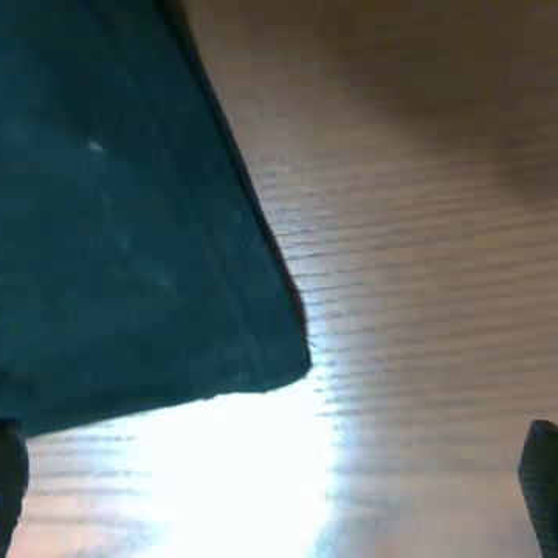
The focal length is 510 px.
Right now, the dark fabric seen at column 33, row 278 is 0.109 meters from the gripper tips.
